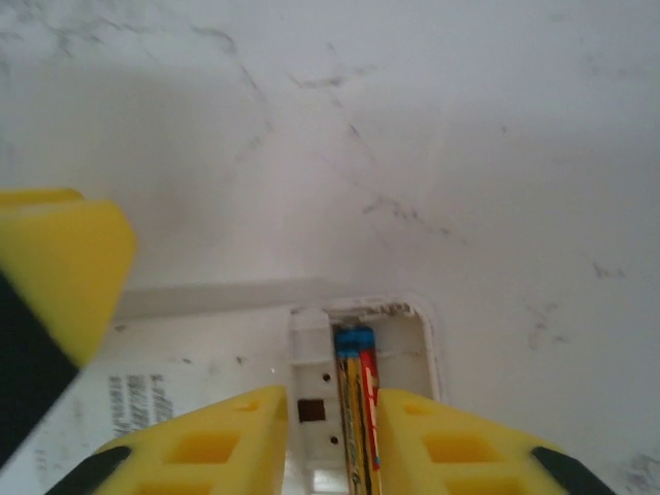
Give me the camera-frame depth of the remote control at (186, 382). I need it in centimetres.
12.9 cm.
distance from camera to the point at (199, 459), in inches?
2.8 in.
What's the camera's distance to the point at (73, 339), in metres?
0.082 m.
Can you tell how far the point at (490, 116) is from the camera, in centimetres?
10.6 cm.
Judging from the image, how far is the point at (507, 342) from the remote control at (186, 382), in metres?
0.097 m.
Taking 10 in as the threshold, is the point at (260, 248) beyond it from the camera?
No.
